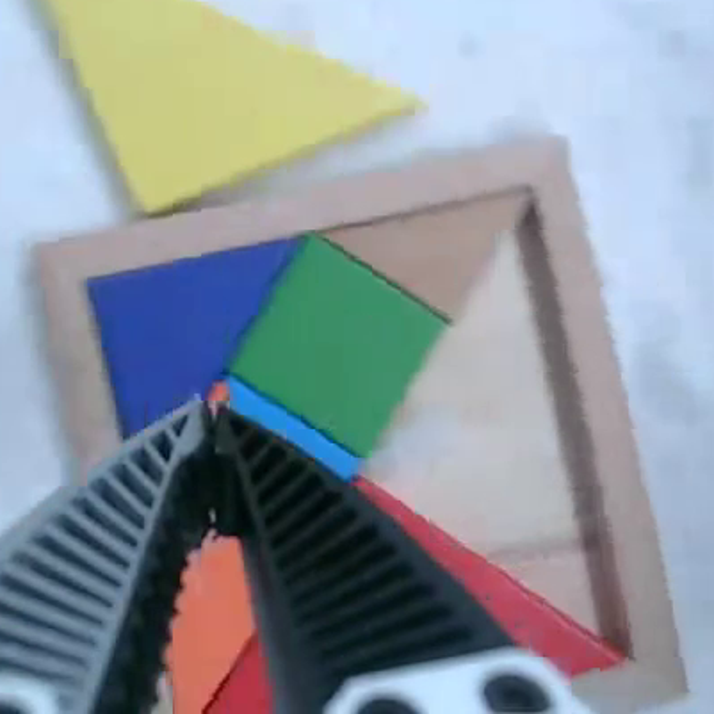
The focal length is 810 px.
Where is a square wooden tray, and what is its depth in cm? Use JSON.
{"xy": [593, 394], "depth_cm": 17.1}
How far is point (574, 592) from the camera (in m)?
0.174
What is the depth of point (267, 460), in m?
0.116
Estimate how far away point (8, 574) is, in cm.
9.2
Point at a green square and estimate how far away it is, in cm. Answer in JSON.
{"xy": [335, 333], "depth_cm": 16.8}
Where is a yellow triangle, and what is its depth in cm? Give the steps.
Position in the image: (193, 89)
Edges: (139, 211), (223, 12)
Span in the image = √((223 - 139)² + (211 - 12)²) = 216 px
Real span ≈ 4.6 cm
Depth = focal length · real span / span in the image = 810 · 4.6 / 216 = 17.2 cm
